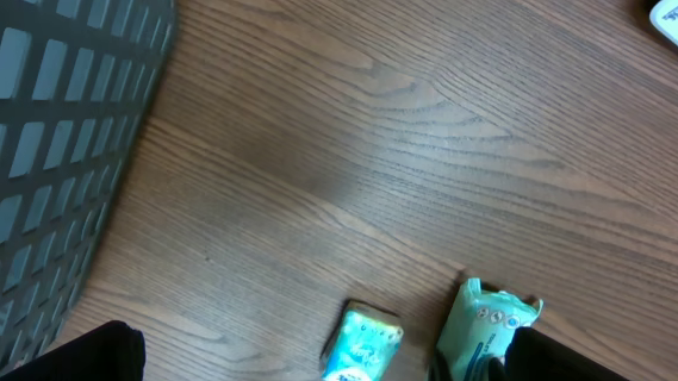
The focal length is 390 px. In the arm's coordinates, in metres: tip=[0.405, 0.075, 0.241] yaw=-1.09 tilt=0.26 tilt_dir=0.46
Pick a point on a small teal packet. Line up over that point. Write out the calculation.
Small teal packet: pixel (362, 345)
Where the gripper would land: (318, 191)
Error right in the picture ≈ 0.039 m
Error up in the picture ≈ -0.132 m
Picture right, in the arm's axes = (cos(yaw), sin(yaw)) = (cos(-1.09), sin(-1.09)) = (0.462, -0.887)
Picture up, in the arm's axes = (-sin(yaw), cos(yaw)) = (0.887, 0.462)
Move = error right × picture right + error up × picture up = 0.039 × (0.462, -0.887) + (-0.132) × (0.887, 0.462) = (-0.099, -0.096) m
Goal = tip + move = (0.405, 0.075) + (-0.099, -0.096) = (0.306, -0.021) m
Length of the move = √((-0.099)² + (-0.096)²) = 0.138 m
Lined up to begin with (within 0.02 m)? 0.138 ≥ 0.02, so no
